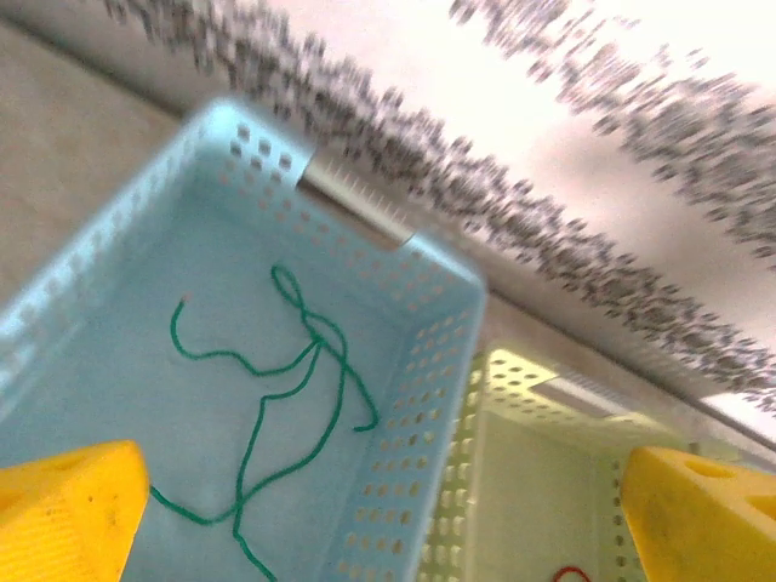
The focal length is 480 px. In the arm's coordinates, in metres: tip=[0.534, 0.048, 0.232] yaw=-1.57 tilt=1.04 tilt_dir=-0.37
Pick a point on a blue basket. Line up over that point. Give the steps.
Blue basket: at (92, 370)
Going straight down, the gripper lands at: (174, 513)
Offset right in the picture ≈ -0.056 m
Offset up in the picture ≈ 0.069 m
Picture right, in the arm's axes = (cos(yaw), sin(yaw)) = (cos(-1.57), sin(-1.57)) = (0.001, -1.000)
Picture up, in the arm's axes = (-sin(yaw), cos(yaw)) = (1.000, 0.001)
Move = offset right × picture right + offset up × picture up = -0.056 × (0.001, -1.000) + 0.069 × (1.000, 0.001) = (0.069, 0.056) m
Target = tip + move = (0.534, 0.048) + (0.069, 0.056) = (0.603, 0.104) m
Distance to move = √(0.069² + 0.056²) = 0.089 m
Lined up to begin with (within 0.02 m)? 0.089 ≥ 0.02, so no
